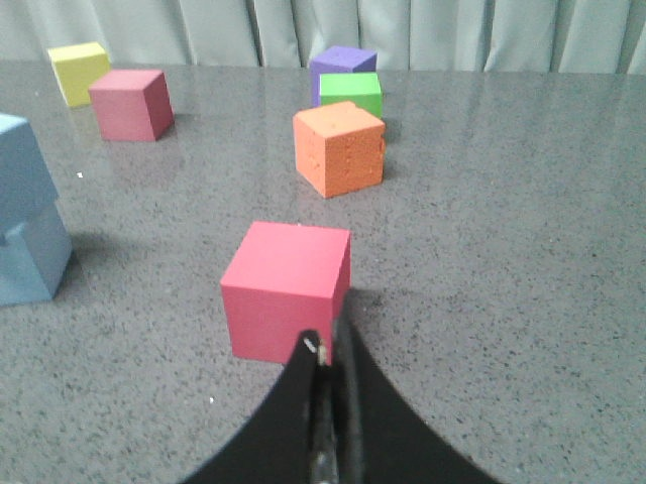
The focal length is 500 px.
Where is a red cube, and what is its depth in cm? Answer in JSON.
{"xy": [286, 279], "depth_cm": 26.7}
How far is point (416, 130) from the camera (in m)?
0.555
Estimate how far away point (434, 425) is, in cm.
26.1
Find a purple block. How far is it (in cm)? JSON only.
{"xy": [337, 59], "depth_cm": 57.7}
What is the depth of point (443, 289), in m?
0.344
